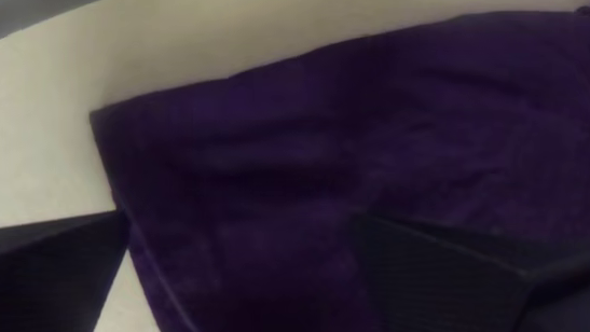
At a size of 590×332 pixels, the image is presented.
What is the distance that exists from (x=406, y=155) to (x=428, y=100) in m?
0.03

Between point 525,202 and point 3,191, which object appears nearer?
point 3,191

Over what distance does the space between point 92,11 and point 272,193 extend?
0.11 metres

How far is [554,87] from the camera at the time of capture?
0.20 meters

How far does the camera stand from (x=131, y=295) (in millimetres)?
115

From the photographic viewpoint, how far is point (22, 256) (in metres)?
0.05

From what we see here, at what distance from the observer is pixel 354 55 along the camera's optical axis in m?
0.16

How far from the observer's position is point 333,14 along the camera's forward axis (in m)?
0.17

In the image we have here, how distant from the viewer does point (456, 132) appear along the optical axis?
16.8cm

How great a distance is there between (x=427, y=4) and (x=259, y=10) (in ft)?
0.34

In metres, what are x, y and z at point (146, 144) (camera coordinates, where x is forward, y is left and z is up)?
(0.123, 0.052, 0.007)

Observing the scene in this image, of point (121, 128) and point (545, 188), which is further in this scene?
point (545, 188)

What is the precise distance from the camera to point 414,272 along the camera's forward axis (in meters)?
0.08

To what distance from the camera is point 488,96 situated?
7.12 inches

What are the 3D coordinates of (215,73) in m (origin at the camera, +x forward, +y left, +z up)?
(0.143, 0.032, 0.037)

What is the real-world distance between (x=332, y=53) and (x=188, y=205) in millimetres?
89

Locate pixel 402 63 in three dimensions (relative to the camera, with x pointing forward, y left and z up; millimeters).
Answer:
(167, -52, 47)

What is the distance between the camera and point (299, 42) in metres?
0.16

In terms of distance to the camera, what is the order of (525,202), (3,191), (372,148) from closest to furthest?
(3,191)
(372,148)
(525,202)

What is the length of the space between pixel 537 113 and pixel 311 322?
0.18 meters

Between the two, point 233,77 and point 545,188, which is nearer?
point 233,77

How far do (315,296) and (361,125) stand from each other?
71 millimetres

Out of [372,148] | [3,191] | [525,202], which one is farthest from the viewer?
[525,202]
